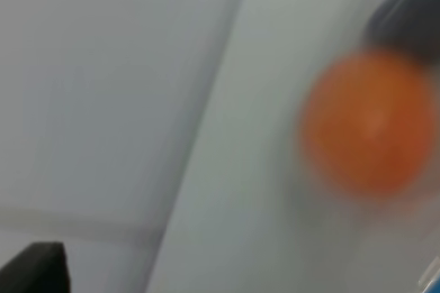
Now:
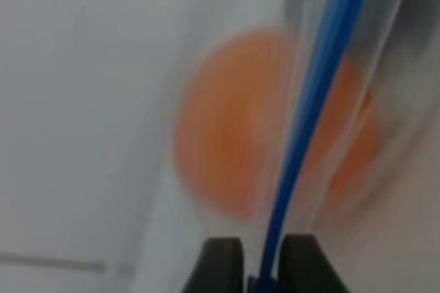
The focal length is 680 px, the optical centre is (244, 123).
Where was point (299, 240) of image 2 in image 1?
on the gripper
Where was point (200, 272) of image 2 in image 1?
on the gripper
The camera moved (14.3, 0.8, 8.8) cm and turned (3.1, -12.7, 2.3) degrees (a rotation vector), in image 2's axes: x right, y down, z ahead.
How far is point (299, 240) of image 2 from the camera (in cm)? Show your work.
Same point in image 1: it moves with the camera, so can't triangulate
Depth by eye ~ 11.8 cm
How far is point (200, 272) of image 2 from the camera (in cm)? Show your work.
Same point in image 1: it moves with the camera, so can't triangulate
Depth by eye ~ 10.6 cm
